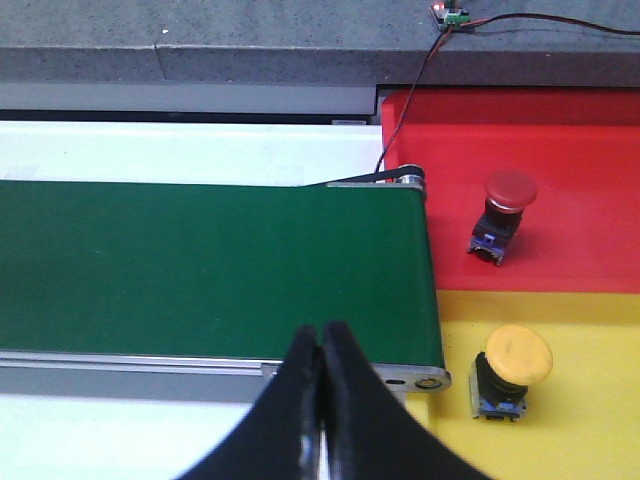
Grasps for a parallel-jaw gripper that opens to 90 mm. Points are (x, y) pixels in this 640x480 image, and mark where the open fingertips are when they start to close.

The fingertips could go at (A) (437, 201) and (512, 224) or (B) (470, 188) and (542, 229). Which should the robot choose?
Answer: B

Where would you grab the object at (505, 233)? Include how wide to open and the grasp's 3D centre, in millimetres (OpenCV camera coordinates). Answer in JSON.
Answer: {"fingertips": [[464, 199], [540, 224]], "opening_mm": 60, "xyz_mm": [148, -13, 396]}

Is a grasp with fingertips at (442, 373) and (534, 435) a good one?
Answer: No

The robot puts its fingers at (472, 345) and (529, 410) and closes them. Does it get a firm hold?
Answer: Yes

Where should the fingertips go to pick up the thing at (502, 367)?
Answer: [[463, 344], [552, 403]]

